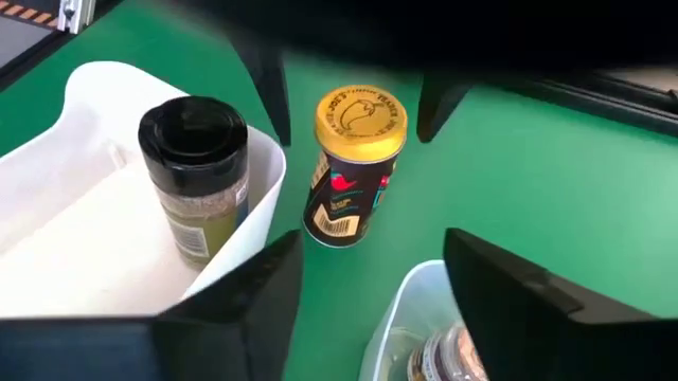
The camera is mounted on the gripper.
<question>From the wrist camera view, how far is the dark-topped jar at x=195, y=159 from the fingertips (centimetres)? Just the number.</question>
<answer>8.1</answer>
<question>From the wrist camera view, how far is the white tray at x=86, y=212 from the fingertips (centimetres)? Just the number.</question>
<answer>21.3</answer>
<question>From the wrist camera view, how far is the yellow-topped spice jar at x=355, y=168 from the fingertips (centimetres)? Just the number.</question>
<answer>7.5</answer>
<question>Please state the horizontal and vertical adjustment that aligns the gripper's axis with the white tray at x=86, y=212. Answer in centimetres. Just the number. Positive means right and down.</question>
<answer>[-17.8, 4.0]</answer>
